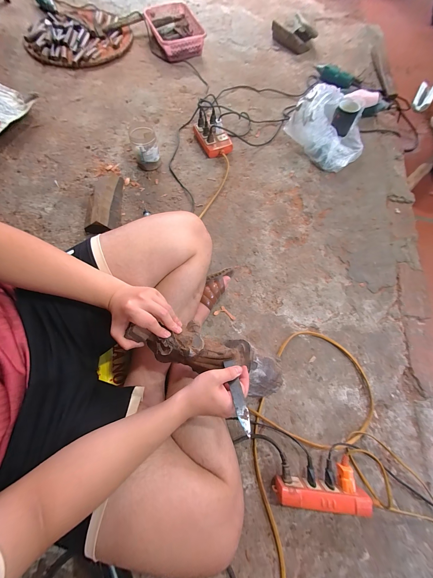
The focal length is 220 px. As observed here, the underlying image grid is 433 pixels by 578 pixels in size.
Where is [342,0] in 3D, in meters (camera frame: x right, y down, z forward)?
(0.705, -1.606, 1.213)

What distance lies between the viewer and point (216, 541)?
0.34 metres

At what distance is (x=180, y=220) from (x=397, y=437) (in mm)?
743

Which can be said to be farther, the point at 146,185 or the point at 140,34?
the point at 140,34

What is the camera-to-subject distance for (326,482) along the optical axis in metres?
0.48

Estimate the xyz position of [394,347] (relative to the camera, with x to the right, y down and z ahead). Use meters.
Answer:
(0.498, 0.165, 0.611)

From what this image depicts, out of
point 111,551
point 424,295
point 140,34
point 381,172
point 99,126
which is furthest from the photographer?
point 140,34

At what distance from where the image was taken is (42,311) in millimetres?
389

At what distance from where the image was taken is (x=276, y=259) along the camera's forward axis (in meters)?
0.72

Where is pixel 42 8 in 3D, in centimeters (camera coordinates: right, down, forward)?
(-80.5, -129.8, 100.7)

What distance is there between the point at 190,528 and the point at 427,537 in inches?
20.87

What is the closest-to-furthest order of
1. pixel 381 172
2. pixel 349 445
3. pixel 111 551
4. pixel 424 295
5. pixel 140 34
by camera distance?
pixel 111 551 < pixel 349 445 < pixel 424 295 < pixel 381 172 < pixel 140 34

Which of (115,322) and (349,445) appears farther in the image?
(349,445)

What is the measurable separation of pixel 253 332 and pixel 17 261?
540 mm

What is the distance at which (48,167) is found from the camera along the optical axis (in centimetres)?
78.0

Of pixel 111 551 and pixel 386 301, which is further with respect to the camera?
pixel 386 301

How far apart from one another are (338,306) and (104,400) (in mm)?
653

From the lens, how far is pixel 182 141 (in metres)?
0.87

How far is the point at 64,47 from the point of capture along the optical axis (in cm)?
93.3

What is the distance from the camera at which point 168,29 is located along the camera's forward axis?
102.9 centimetres

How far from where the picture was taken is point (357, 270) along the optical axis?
69.2 cm

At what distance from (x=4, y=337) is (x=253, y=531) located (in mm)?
619

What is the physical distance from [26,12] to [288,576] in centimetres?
221.7
